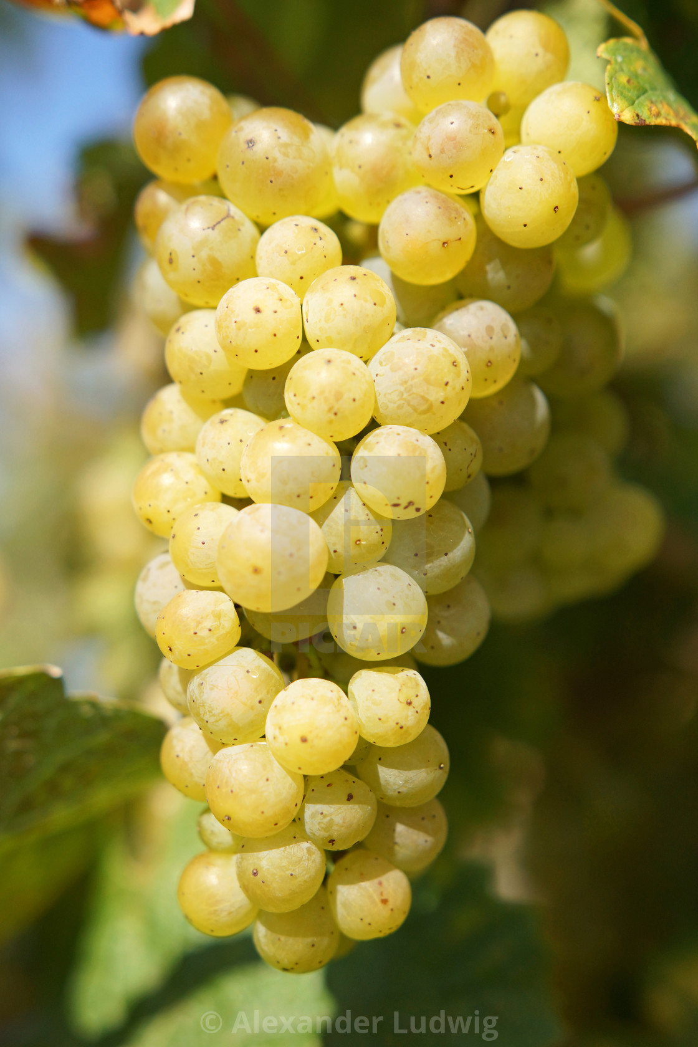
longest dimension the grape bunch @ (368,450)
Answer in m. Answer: 0.14 metres end to end.
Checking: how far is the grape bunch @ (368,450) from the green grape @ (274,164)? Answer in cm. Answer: Looks like 4 centimetres.
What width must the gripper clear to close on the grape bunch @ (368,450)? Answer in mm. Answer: 73 millimetres wide.
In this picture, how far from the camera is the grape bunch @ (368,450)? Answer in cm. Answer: Roughly 13 centimetres.
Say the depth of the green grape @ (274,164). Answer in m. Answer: 0.14 metres from the camera.
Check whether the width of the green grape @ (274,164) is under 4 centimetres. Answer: Yes
